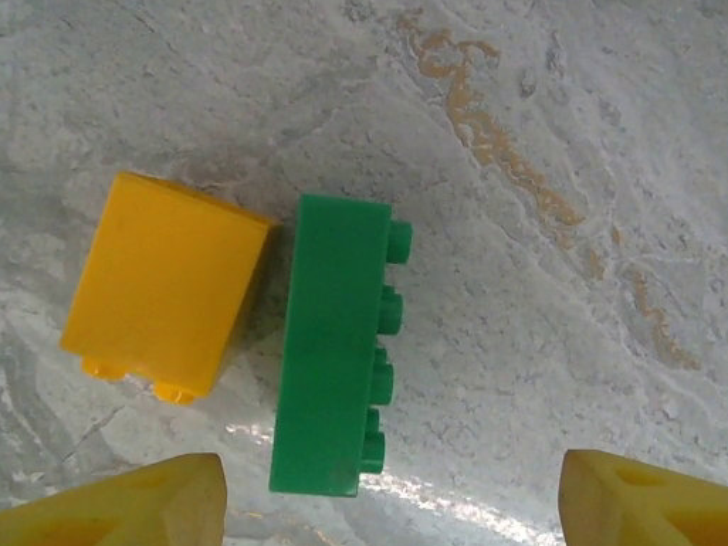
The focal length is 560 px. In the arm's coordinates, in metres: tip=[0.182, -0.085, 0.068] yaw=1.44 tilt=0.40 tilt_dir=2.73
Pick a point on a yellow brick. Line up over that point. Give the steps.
Yellow brick: pixel (165, 292)
Spot straight below the gripper: (375, 428)
Gap right in the picture ≈ -0.042 m
Gap up in the picture ≈ 0.030 m
Picture right, in the arm's axes = (cos(yaw), sin(yaw)) = (cos(1.44), sin(1.44)) = (0.130, 0.991)
Picture up, in the arm's axes = (-sin(yaw), cos(yaw)) = (-0.991, 0.130)
Move = gap right × picture right + gap up × picture up = -0.042 × (0.130, 0.991) + 0.030 × (-0.991, 0.130) = (-0.035, -0.038) m
Goal = tip + move = (0.182, -0.085) + (-0.035, -0.038) = (0.147, -0.123) m
Length of the move = √((-0.035)² + (-0.038)²) = 0.052 m
Already lined up (within 0.02 m)? 0.052 ≥ 0.02, so no
